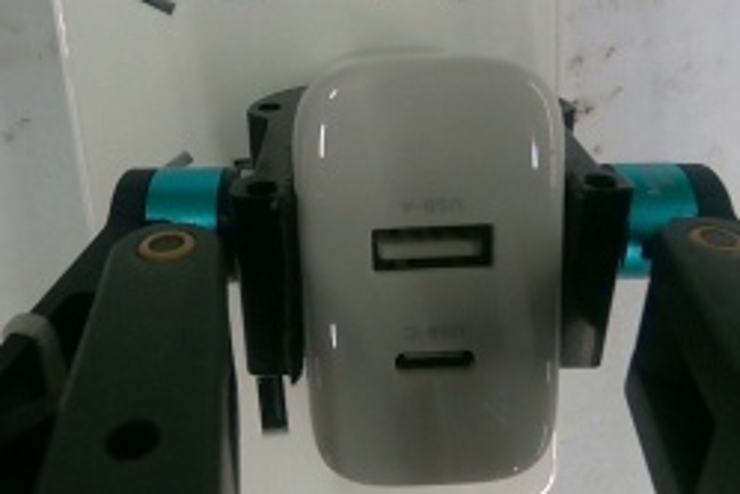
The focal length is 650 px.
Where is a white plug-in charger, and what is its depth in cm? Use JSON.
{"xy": [426, 132], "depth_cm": 8.1}
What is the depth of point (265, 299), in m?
0.084
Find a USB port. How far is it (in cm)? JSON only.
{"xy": [456, 245], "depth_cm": 8.3}
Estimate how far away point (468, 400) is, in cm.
8.9
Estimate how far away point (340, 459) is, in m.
0.092
